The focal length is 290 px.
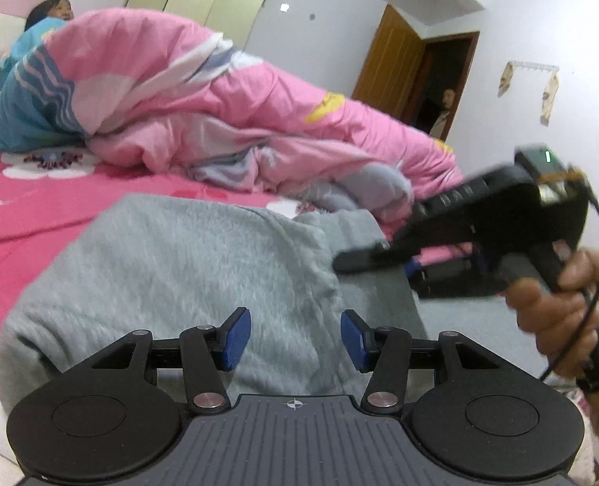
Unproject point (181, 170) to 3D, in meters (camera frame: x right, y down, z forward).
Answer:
(-0.234, -0.144, 0.539)

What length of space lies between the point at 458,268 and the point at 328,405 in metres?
0.192

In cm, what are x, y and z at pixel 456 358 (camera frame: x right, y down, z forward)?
(4.8, 3.5, 7.6)

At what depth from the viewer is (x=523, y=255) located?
0.157 m

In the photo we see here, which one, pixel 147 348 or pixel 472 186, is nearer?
pixel 147 348

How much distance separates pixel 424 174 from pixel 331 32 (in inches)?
86.56

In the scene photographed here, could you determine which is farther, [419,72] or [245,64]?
[419,72]

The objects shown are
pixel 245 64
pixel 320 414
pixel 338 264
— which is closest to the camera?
pixel 320 414

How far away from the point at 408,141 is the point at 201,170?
0.615 m

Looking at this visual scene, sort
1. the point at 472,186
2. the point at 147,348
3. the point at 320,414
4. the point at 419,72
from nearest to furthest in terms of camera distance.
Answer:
the point at 320,414, the point at 147,348, the point at 472,186, the point at 419,72

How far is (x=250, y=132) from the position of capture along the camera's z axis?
0.562 metres

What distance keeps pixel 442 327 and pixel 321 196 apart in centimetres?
40.4

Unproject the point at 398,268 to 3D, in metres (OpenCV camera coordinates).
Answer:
(0.064, 0.016, 0.181)

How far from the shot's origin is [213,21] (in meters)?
1.668

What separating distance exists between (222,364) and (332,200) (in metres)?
0.577

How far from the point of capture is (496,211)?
14.5 centimetres

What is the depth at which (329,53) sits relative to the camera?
2300 millimetres

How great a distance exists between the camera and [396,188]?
62.8cm

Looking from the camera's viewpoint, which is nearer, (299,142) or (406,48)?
(299,142)

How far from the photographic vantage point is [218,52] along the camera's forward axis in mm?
459

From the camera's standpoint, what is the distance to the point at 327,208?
2.136 feet

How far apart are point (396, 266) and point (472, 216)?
5.8 cm

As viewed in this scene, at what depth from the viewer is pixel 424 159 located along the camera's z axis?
2.784 feet
